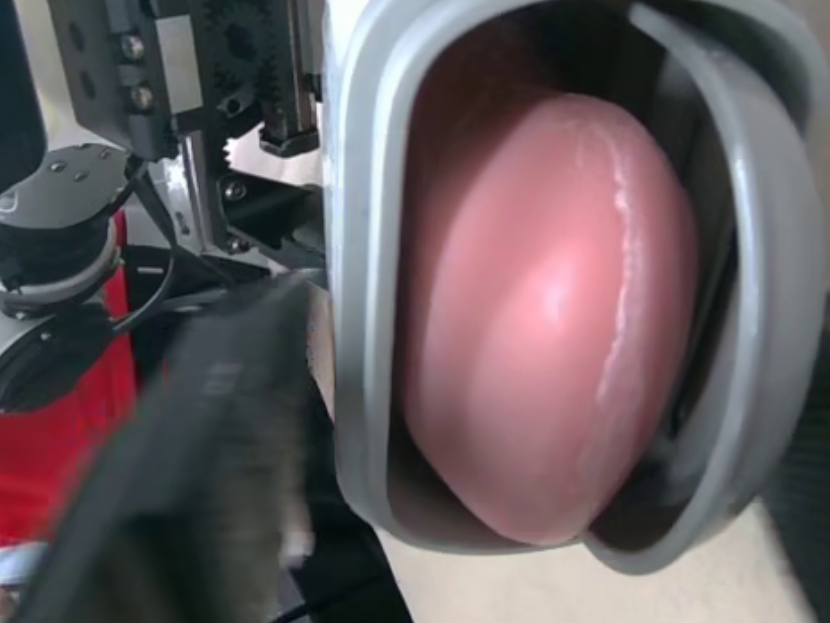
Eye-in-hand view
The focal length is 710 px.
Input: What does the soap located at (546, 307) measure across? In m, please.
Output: I'd put it at 0.026 metres.
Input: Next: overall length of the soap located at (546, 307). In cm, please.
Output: Around 4.4 centimetres, longest side.
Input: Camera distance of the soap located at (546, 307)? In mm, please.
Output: Roughly 61 millimetres.
